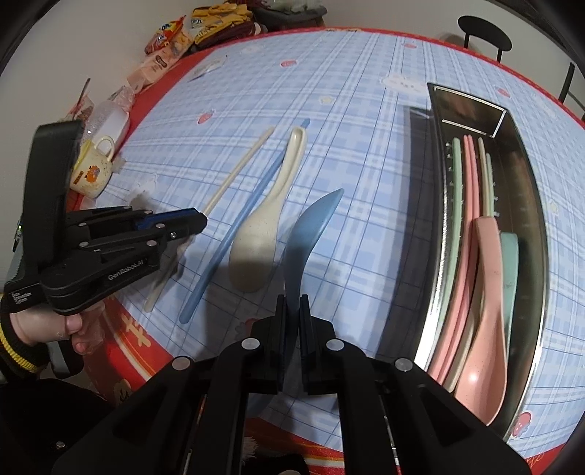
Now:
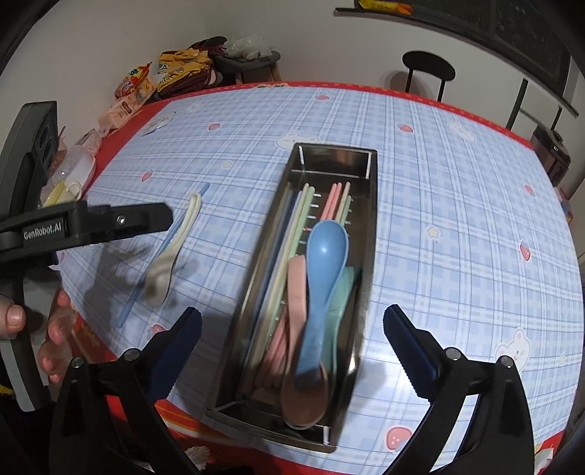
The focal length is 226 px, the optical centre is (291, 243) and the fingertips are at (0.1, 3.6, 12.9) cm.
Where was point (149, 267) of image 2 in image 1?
[232, 231]
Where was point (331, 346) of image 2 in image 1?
[508, 330]
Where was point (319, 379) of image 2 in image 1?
[500, 371]
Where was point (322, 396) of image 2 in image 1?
[499, 390]
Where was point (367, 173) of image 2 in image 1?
[495, 131]
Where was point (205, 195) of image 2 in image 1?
[308, 133]
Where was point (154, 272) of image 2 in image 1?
[246, 237]
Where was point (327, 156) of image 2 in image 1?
[454, 106]
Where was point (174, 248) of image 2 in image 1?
[275, 201]
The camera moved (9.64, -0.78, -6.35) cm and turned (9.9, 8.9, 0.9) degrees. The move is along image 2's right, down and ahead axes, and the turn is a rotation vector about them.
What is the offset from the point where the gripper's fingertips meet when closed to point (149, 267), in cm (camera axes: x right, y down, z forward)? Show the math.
In image 1: (232, 231)
Lens distortion: too large to triangulate
Depth by eye ≈ 23.7 cm
Right of the camera ≈ -17.5 cm
Down from the camera ≈ 3.1 cm
From the fingertips = (right, down, depth) − fingertips = (-17.5, 3.1, 23.7) − (0.1, 3.6, 12.9) = (-17.6, -0.5, 10.8) cm
Between the fingers? no
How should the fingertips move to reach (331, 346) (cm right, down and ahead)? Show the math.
In image 1: (508, 330)
Lens distortion: too large to triangulate
Depth by eye ≈ 15.4 cm
Right of the camera ≈ 3.0 cm
Down from the camera ≈ 7.7 cm
From the fingertips = (right, down, depth) − fingertips = (3.0, 7.7, 15.4) − (0.1, 3.6, 12.9) = (2.9, 4.1, 2.5) cm
Between the fingers? no
